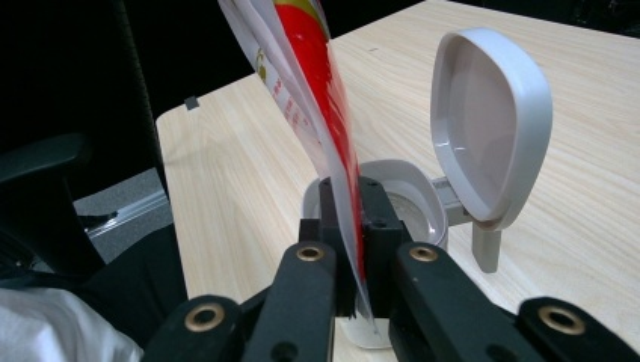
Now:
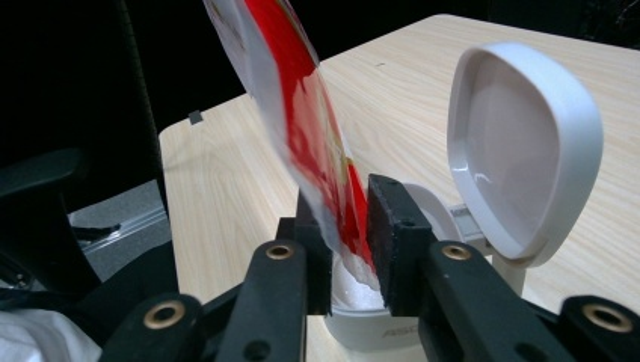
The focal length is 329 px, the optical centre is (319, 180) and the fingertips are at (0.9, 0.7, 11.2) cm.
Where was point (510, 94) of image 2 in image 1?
[483, 76]
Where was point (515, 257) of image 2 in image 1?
[486, 219]
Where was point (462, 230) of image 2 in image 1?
[443, 199]
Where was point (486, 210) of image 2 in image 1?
[464, 180]
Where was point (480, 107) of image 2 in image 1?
[459, 88]
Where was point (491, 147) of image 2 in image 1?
[468, 124]
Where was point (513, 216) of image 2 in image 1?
[486, 185]
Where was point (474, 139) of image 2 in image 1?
[454, 117]
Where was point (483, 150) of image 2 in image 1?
[462, 127]
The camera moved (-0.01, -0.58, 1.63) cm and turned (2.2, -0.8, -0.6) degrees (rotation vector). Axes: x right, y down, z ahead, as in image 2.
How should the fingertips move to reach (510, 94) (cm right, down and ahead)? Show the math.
In image 1: (483, 76)
Lens distortion: small
Corrected for the turn = (483, 76) rotated by (-2.2, 0.8, 0.6) degrees = (488, 91)
Parallax in x = 488 - 510 = -22 px
Pixels from centre = 488 - 319 = 169 px
Depth = (focal length * move right - pixels from centre * move ahead) / parallax = (329 * (-0.01) - 169 * 1.63) / (-22) = (-3.29 - 275.47) / (-22) = -278.76 / (-22) = 12.7 cm
Right of the camera = (x - centre x) * depth / focal length = (510 - 319) * 12.7 / 329 = 7.4 cm
Down from the camera = (y - centre y) * depth / focal length = (94 - 180) * 12.7 / 329 = -3.3 cm
Offset = (right, down, depth) - fingertips = (7.4, -3.3, 12.7) - (0.9, 0.7, 11.2) = (6.5, -4.0, 1.5) cm
If I closed now, would that point be between the fingertips? no
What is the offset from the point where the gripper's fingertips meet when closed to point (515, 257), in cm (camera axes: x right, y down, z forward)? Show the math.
In image 1: (486, 219)
Lens distortion: small
Corrected for the turn = (486, 219) rotated by (-2.2, 0.8, 0.6) degrees = (492, 234)
Parallax in x = 492 - 515 = -23 px
Pixels from centre = 492 - 319 = 173 px
Depth = (focal length * move right - pixels from centre * move ahead) / parallax = (329 * (-0.01) - 173 * 1.63) / (-23) = (-3.29 - 281.99) / (-23) = -285.28 / (-23) = 12.4 cm
Right of the camera = (x - centre x) * depth / focal length = (515 - 319) * 12.4 / 329 = 7.4 cm
Down from the camera = (y - centre y) * depth / focal length = (257 - 180) * 12.4 / 329 = 2.9 cm
Offset = (right, down, depth) - fingertips = (7.4, 2.9, 12.4) - (0.9, 0.7, 11.2) = (6.5, 2.2, 1.2) cm
If I closed now, would that point be between the fingertips? no
